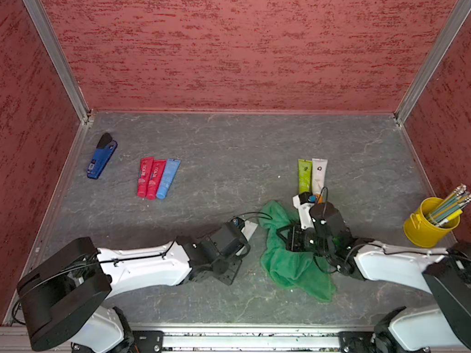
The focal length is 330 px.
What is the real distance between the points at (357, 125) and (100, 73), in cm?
92.4
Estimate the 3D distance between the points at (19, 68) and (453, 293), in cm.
105.9
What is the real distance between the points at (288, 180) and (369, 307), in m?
0.403
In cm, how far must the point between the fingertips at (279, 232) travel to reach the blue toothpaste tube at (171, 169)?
38.9
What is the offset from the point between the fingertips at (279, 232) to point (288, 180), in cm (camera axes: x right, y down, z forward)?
5.2, -12.9, 14.1
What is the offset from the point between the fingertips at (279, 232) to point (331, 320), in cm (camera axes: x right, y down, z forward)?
10.9, 18.2, -11.1
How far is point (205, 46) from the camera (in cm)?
104.4
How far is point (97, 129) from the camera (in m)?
1.195
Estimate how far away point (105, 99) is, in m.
1.226
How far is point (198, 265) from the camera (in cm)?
60.5
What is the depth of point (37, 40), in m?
0.981
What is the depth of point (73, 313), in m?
0.424
